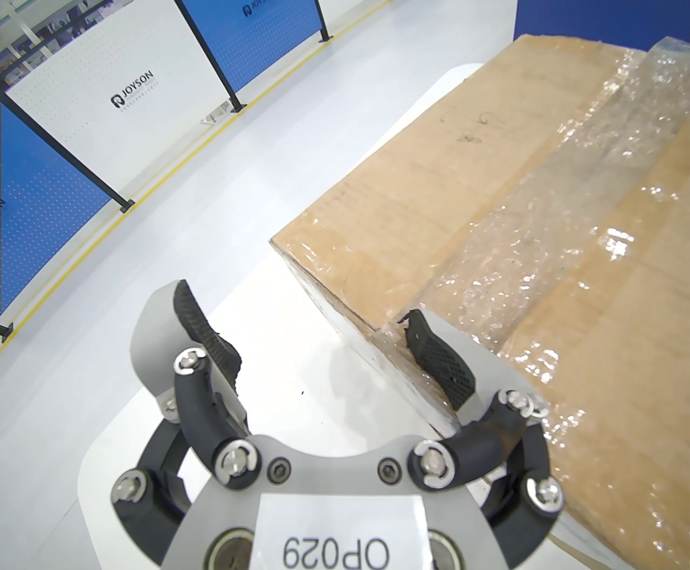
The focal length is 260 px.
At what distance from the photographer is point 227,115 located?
8.064ft

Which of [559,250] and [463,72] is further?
[463,72]

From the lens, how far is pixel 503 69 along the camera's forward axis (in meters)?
0.183

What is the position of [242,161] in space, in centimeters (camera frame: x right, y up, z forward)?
(-70.7, 98.5, 194.0)

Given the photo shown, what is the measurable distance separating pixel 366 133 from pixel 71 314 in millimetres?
2298

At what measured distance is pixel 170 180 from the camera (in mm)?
2191

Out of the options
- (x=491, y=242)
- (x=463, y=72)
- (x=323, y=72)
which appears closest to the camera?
(x=491, y=242)

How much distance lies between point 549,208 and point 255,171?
1970 millimetres

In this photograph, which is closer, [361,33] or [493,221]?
[493,221]

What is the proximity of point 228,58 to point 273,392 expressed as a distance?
305.5 centimetres

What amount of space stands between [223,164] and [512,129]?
7.479 feet

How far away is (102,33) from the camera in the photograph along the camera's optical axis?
1577mm

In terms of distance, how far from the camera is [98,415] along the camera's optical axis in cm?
114.0

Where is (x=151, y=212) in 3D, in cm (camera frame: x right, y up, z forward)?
(-145.5, 62.0, 199.6)

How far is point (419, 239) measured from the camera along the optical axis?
0.131 m

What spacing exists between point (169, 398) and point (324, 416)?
21.6cm

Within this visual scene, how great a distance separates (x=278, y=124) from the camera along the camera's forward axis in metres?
2.067

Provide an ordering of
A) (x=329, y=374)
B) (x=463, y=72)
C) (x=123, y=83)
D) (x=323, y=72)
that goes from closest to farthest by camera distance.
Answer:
(x=329, y=374)
(x=463, y=72)
(x=123, y=83)
(x=323, y=72)

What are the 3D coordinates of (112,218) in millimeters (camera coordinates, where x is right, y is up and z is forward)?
(-1929, 627, 2150)

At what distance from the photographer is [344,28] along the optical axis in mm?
2866

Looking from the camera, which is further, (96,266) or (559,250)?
(96,266)

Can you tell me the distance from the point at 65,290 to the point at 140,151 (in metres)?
1.265

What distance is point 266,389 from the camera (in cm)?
30.2
